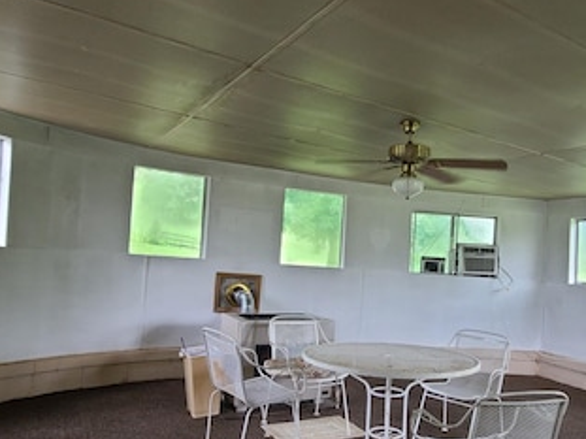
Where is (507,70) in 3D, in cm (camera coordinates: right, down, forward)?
(112, -77, 236)

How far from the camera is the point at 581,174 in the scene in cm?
444

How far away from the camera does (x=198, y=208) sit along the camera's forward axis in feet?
18.1

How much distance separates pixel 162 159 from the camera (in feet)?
17.4

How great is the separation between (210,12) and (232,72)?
26.5 inches

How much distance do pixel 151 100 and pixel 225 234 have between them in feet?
7.13

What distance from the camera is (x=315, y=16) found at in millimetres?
2089

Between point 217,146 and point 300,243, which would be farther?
point 300,243

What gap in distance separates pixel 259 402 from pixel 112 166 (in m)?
3.18

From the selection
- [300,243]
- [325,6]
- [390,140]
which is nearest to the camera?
[325,6]

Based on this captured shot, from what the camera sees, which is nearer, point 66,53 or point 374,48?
point 374,48

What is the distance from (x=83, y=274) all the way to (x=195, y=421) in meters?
1.92

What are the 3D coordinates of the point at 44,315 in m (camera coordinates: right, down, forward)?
(-2.23, 0.90, 4.65)

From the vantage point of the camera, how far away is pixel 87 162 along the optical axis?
16.3 ft

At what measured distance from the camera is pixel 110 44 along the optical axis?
267cm

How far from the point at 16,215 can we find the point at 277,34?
3282mm

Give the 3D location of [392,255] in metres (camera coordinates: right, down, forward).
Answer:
(1.33, 0.47, 5.98)

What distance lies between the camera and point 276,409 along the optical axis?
4347 mm

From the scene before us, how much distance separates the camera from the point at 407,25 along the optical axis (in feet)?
6.73

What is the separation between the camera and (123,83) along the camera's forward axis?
10.8 ft

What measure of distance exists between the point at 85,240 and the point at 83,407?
5.20 feet

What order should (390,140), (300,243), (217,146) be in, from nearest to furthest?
(390,140) → (217,146) → (300,243)
